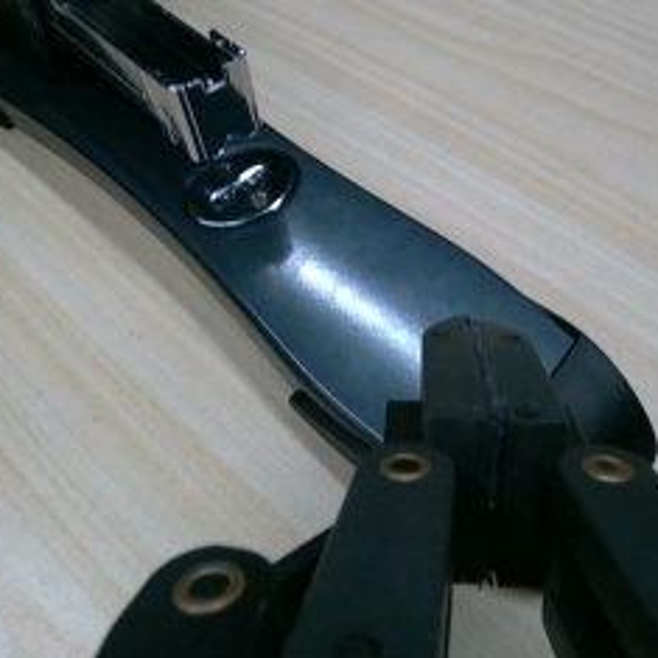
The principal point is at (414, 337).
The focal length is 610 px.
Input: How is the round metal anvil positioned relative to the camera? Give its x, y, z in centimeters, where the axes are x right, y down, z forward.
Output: (-4.1, -3.6, 14.3)
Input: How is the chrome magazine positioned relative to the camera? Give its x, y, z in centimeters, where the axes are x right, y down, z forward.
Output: (-5.1, -5.5, 12.2)
